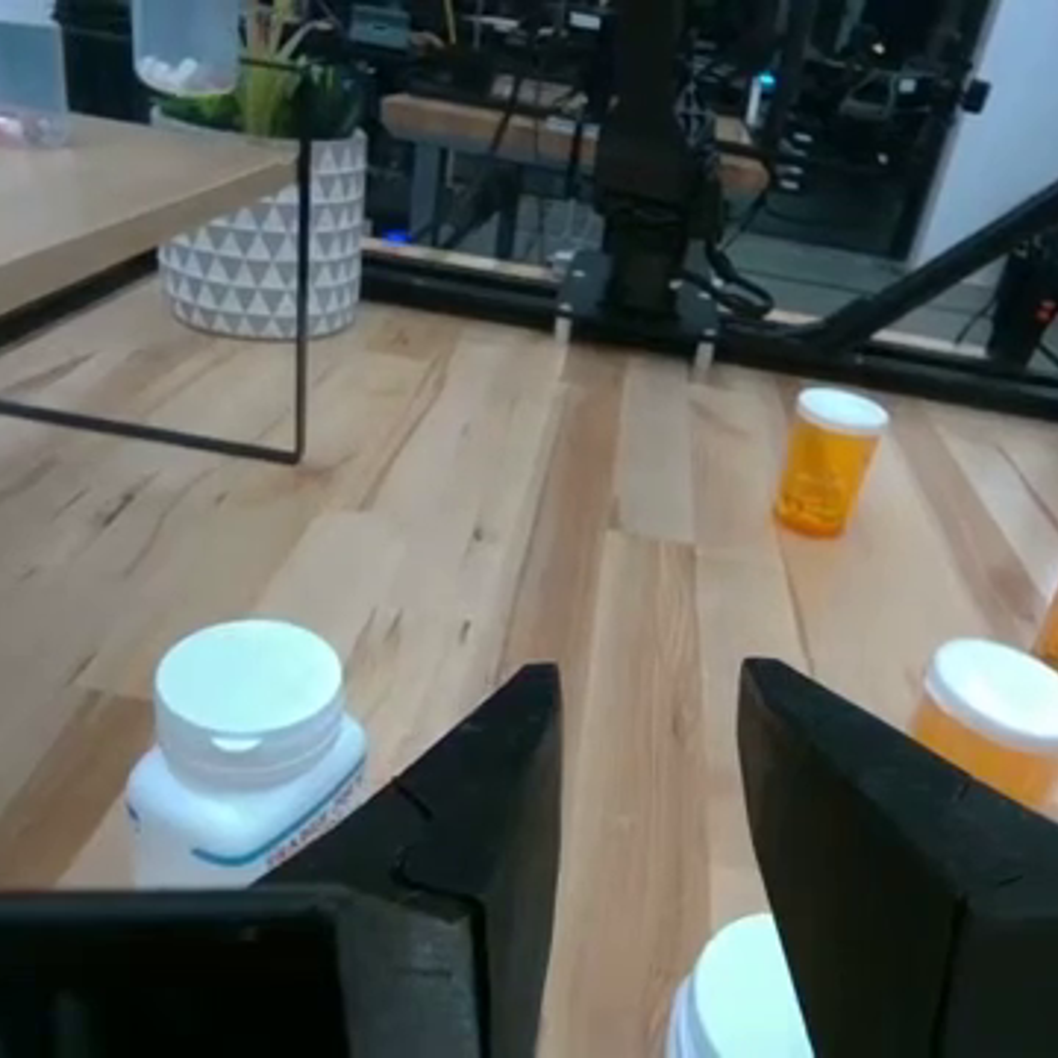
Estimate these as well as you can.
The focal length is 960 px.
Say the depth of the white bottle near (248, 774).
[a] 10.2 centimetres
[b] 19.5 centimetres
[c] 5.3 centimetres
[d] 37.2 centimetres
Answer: b
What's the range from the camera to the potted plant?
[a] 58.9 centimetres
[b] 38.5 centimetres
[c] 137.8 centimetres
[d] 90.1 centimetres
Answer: a
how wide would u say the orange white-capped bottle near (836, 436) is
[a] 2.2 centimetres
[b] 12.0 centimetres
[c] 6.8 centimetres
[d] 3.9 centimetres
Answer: d
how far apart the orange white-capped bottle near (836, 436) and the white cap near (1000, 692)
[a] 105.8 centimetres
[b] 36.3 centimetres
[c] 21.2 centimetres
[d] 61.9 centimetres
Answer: c
